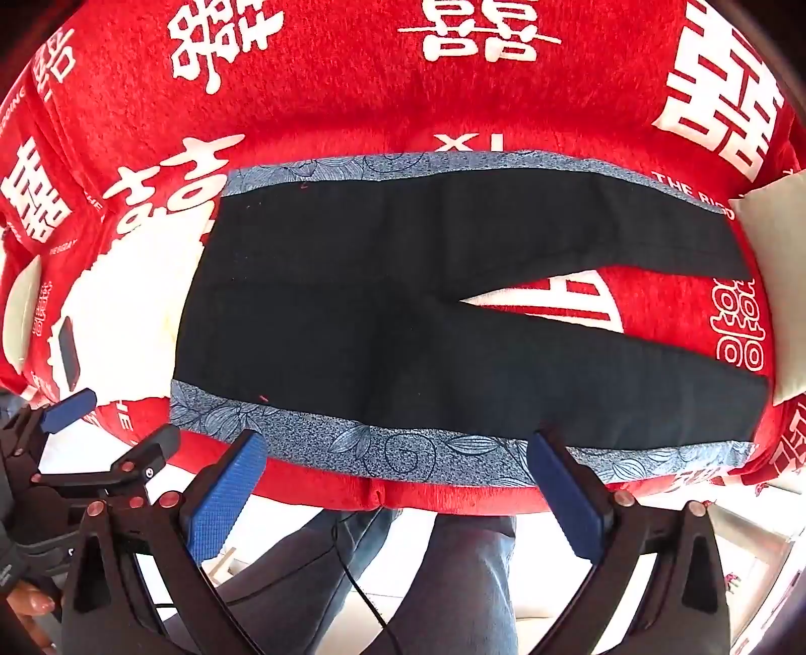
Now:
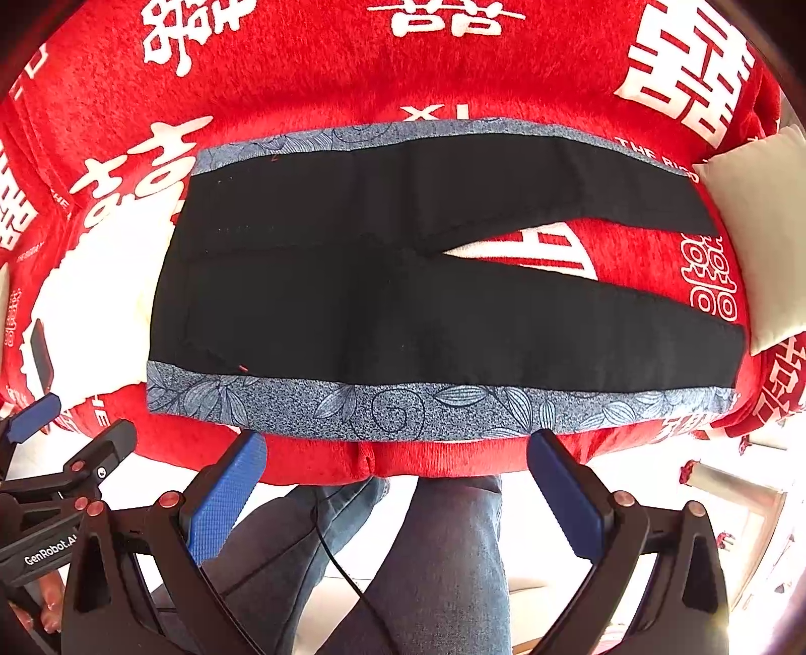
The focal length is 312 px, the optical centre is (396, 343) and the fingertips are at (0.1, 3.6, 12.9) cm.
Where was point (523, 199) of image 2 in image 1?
[556, 242]
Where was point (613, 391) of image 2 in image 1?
[625, 449]
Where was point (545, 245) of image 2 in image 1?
[572, 294]
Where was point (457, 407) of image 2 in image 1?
[468, 455]
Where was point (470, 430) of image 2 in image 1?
[479, 478]
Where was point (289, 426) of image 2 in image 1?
[304, 457]
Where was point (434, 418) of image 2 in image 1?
[445, 463]
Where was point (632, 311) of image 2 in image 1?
[657, 365]
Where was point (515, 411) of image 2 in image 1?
[524, 463]
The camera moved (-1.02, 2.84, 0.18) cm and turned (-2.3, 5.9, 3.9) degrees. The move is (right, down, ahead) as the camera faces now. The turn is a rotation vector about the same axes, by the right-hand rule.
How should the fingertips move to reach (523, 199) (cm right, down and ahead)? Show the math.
In image 1: (556, 242)
Lens distortion: too large to triangulate
Estimated depth ≈ 27.4 cm
Right of the camera ≈ 13.0 cm
Down from the camera ≈ -14.6 cm
Offset = (right, down, depth) - fingertips = (13.0, -14.6, 27.4) - (0.1, 3.6, 12.9) = (12.9, -18.2, 14.5) cm
Is that point where the fingertips would close? no
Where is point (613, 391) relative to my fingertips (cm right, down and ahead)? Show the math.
In image 1: (625, 449)
Lens distortion: too large to triangulate
Estimated depth ≈ 24.1 cm
Right of the camera ≈ 20.6 cm
Down from the camera ≈ 4.6 cm
Offset = (right, down, depth) - fingertips = (20.6, 4.6, 24.1) - (0.1, 3.6, 12.9) = (20.5, 1.0, 11.2) cm
Is that point where the fingertips would close? no
